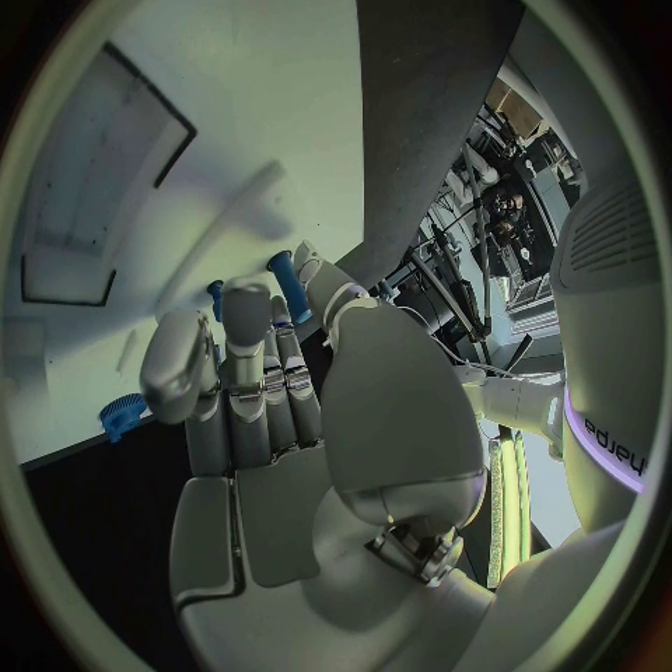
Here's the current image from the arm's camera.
Who's closer to the camera, the spot at pixel x=406, y=256 or the spot at pixel x=262, y=245? -> the spot at pixel x=262, y=245
Estimate depth: the spot at pixel x=455, y=305. -> 53.4 cm or so.
Distance between the spot at pixel x=374, y=153 and the spot at pixel x=270, y=261 please -> It's about 9.9 cm.
ok so the spot at pixel x=270, y=261 and the spot at pixel x=172, y=220, which one is further away from the camera in this shot -> Looks like the spot at pixel x=270, y=261.
What's the camera depth reading for the spot at pixel x=280, y=207? -> About 10.1 cm from the camera.
